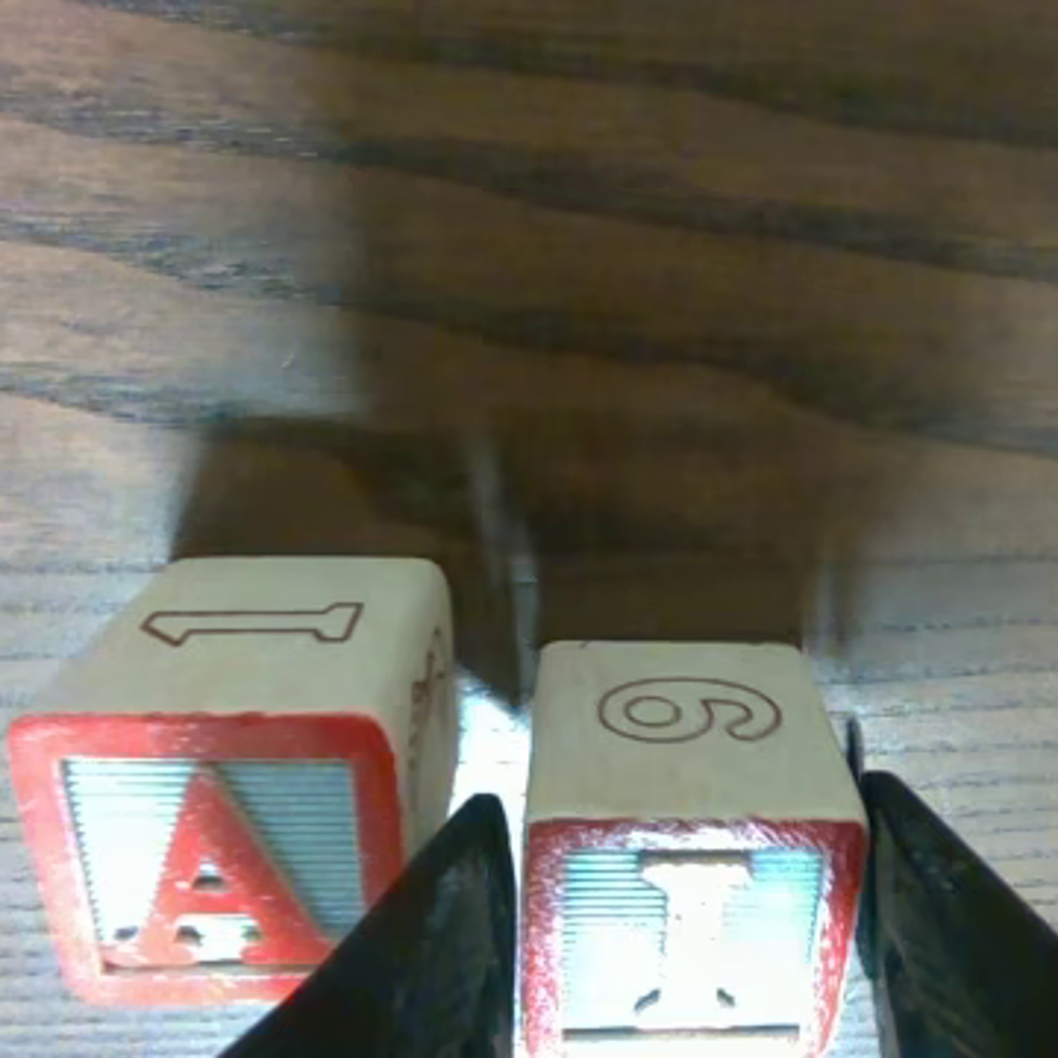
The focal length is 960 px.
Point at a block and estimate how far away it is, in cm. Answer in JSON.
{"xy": [236, 747], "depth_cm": 7.6}
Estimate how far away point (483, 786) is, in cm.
11.1
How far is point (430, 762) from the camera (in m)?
0.092
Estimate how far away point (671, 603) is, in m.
0.105
